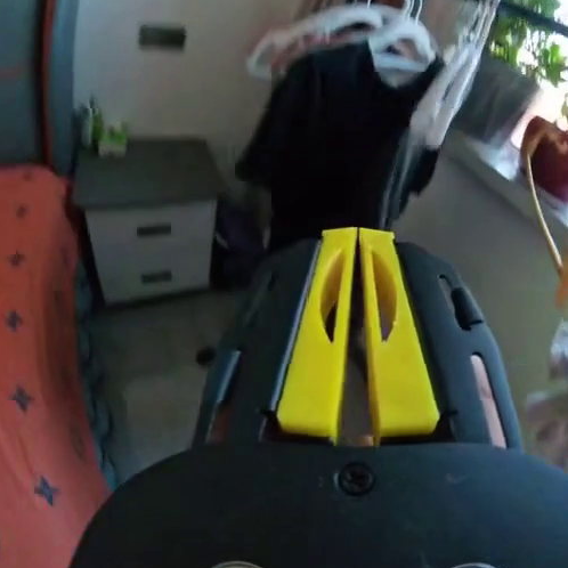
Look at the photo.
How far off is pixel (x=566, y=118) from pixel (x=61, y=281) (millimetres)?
I'd say 1397 millimetres.
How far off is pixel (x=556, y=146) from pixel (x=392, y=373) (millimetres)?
I'd say 765 millimetres.
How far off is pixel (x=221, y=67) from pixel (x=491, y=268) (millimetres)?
I'd say 1246 millimetres.
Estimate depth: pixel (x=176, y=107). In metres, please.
About 1.176 metres from the camera.
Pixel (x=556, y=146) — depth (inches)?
Looks like 19.1 inches.
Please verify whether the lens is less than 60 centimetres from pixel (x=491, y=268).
No
